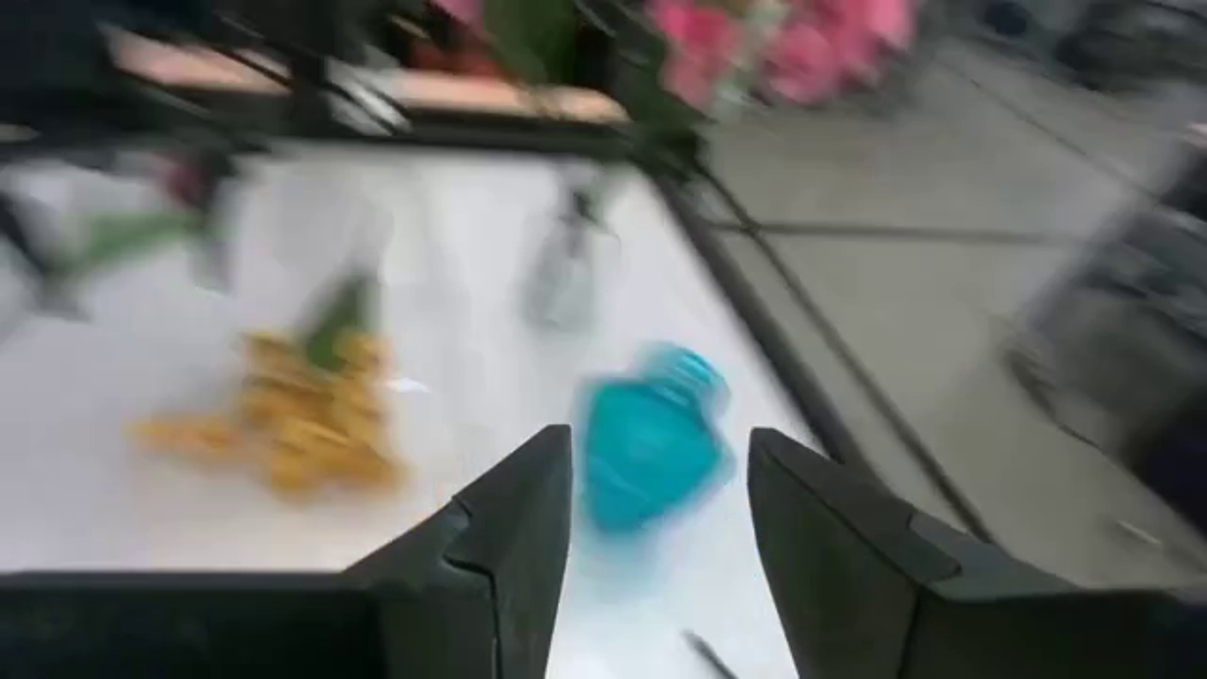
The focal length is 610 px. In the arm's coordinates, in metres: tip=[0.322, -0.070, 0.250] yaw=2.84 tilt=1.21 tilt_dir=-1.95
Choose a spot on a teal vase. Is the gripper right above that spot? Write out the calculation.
Teal vase: at (649, 444)
Spot straight below the gripper: below the picture
Offset right in the picture ≈ 0.044 m
Offset up in the picture ≈ 0.131 m
Picture right, in the arm's axes = (cos(yaw), sin(yaw)) = (cos(2.84), sin(2.84)) = (-0.955, 0.297)
Picture up, in the arm's axes = (-sin(yaw), cos(yaw)) = (-0.297, -0.955)
Move = offset right × picture right + offset up × picture up = 0.044 × (-0.955, 0.297) + 0.131 × (-0.297, -0.955) = (-0.081, -0.112) m
Target = tip + move = (0.322, -0.070) + (-0.081, -0.112) = (0.241, -0.182) m
Distance to move = √((-0.081)² + (-0.112)²) = 0.138 m
Lined up (within 0.02 m)? 0.138 ≥ 0.02, so no
